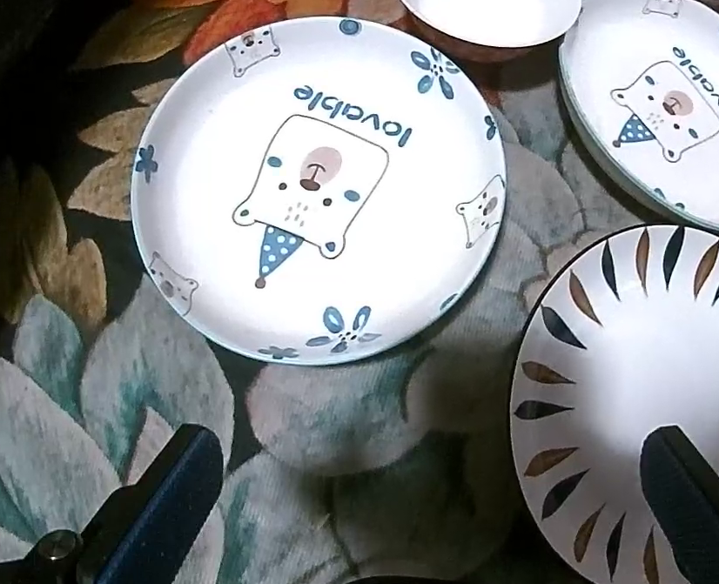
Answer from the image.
Input: How far off is the spot at 238,305 from the leaf-patterned plate seen at 665,363? Give it in cm.
Output: 22.9 cm.
Input: I want to know how far the spot at 500,7 is from the camera. Give it in cm.
Output: 29.4 cm.
Input: What's the camera depth reading for the spot at 166,199? Give it in cm.
Output: 26.2 cm.
Input: Give a pixel on a bear plate, and its distance along the optical axis in cm.
Output: 317,198, 27.5 cm
